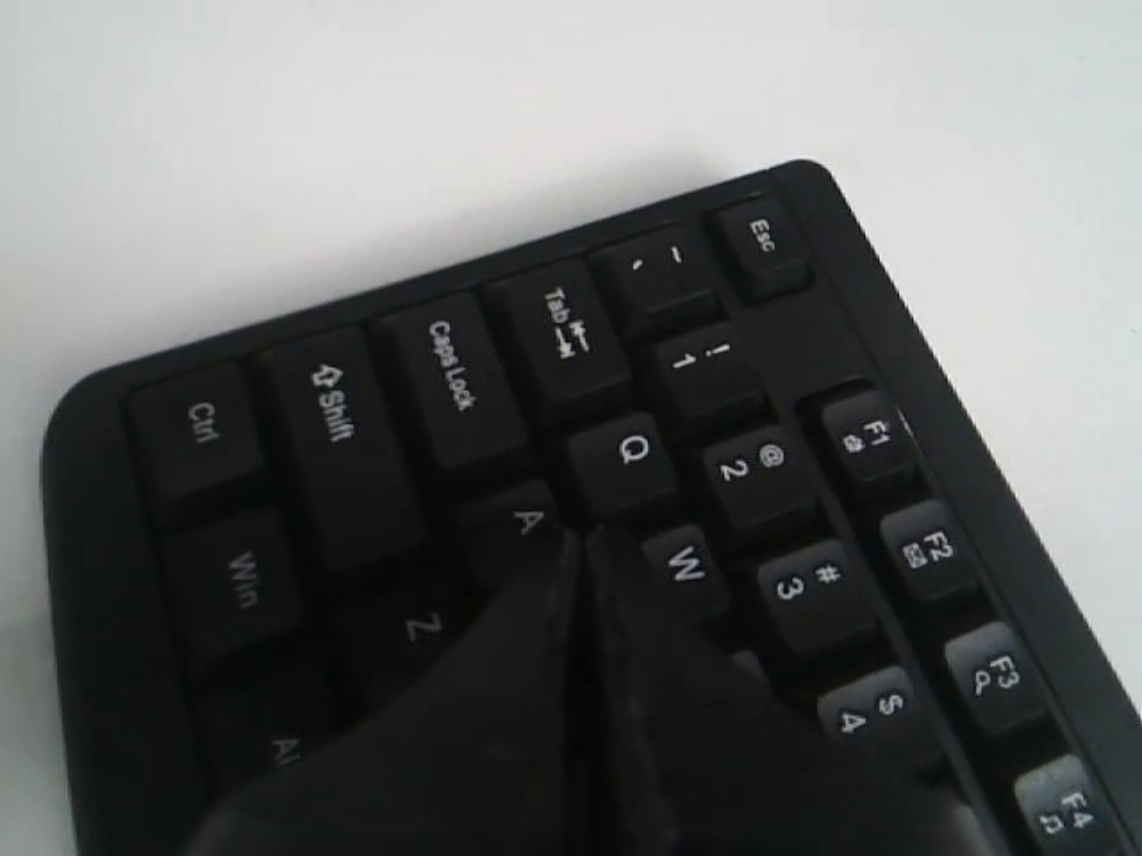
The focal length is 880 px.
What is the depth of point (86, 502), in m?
0.13
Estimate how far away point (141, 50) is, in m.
0.18
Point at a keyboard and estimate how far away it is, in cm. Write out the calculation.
Location: (291, 500)
Edge pixels: (45, 509), (1019, 509)
Size in the image = 1019 - 45 = 974 px
Physical size ≈ 14.8 cm
Depth = focal length * physical size / size in the image = 880 * 14.8 / 974 = 13.4 cm
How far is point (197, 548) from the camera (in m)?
0.13
